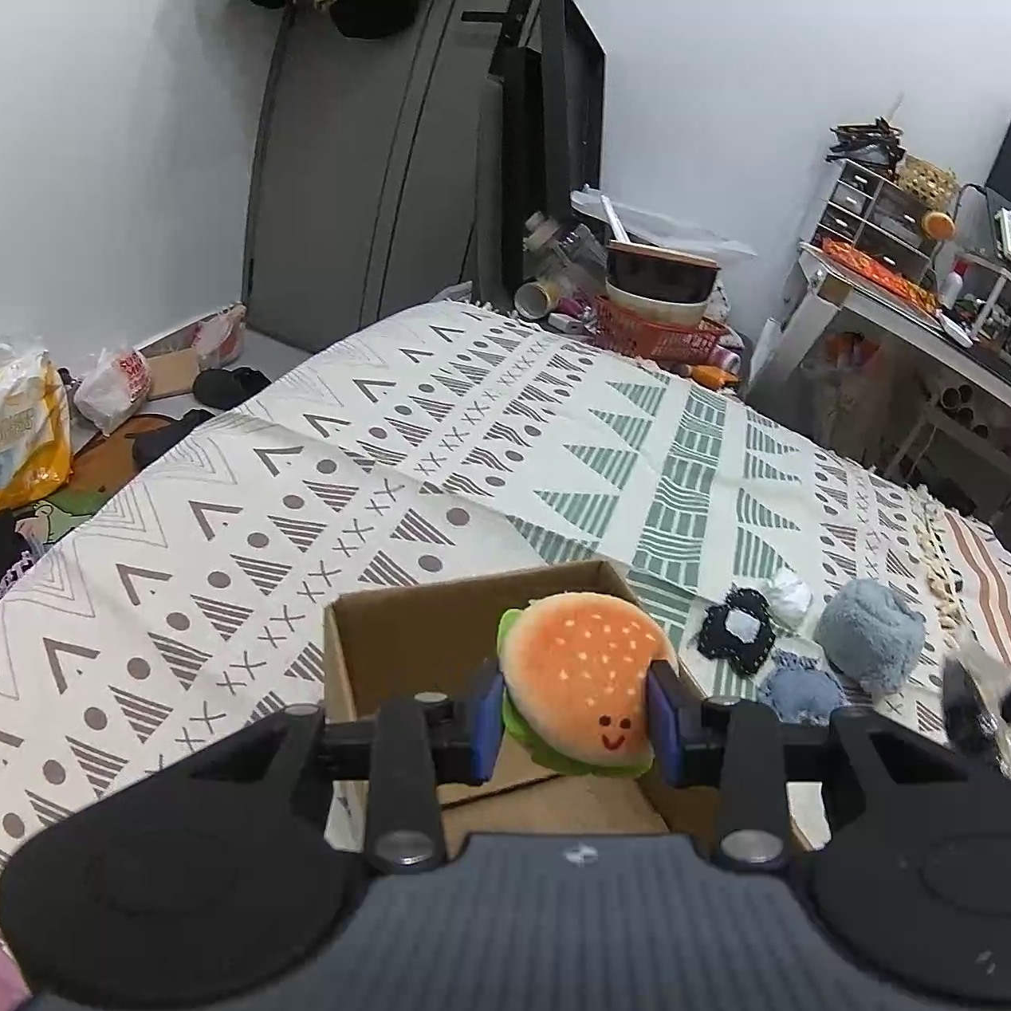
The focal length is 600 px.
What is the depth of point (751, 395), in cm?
94.3
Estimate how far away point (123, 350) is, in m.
0.975
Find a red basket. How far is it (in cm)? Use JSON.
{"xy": [623, 332], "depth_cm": 78.4}
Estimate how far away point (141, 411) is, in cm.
107.1
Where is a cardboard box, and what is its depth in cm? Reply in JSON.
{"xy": [392, 642], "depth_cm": 29.2}
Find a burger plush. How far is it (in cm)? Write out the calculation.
Position in the image: (578, 656)
Opposite edges: (587, 592), (587, 773)
Apparent size = 773 − 592 = 181 px
Physical size ≈ 4.6 cm
Distance = focal length × physical size / apparent size = 600 × 4.6 / 181 = 15.2 cm
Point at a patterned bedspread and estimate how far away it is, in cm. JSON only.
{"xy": [450, 440], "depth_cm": 54.4}
